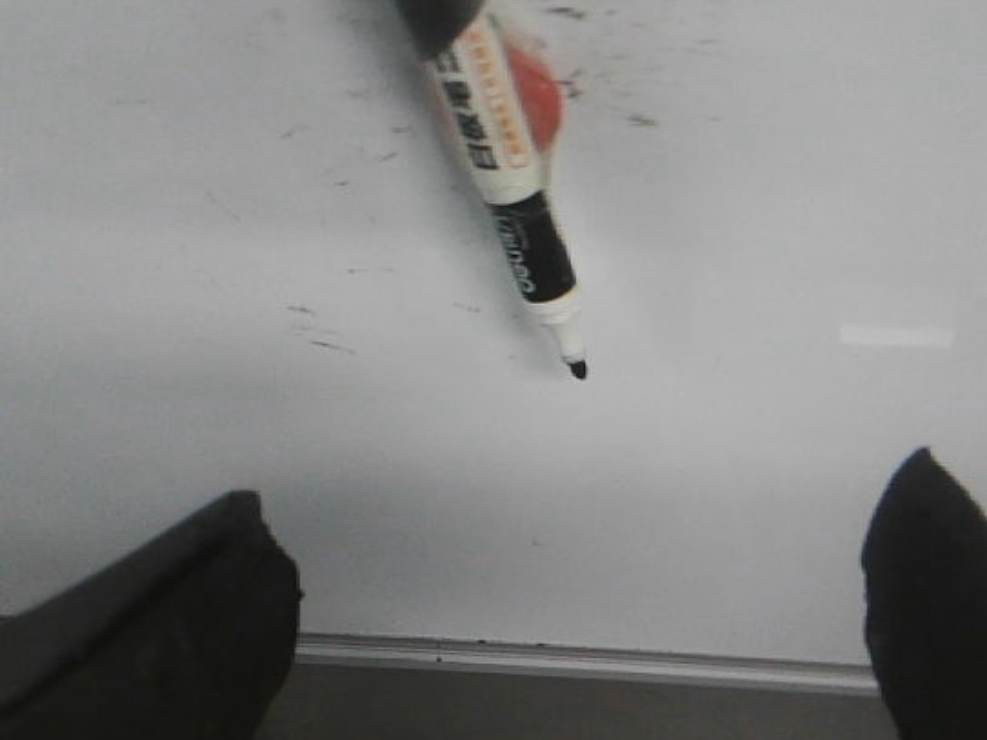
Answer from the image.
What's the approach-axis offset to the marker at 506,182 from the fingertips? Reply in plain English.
In the pointing direction, the distance still to close between the jaws and the marker at 506,182 is 10.4 centimetres.
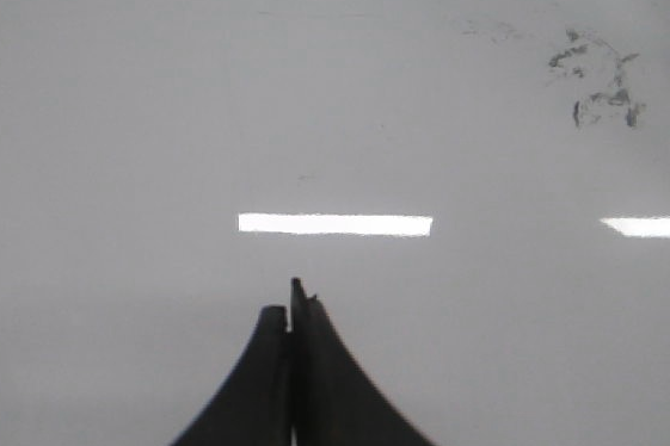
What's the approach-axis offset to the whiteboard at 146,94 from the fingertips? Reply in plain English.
In the pointing direction, the distance still to close between the jaws and the whiteboard at 146,94 is 24.1 centimetres.
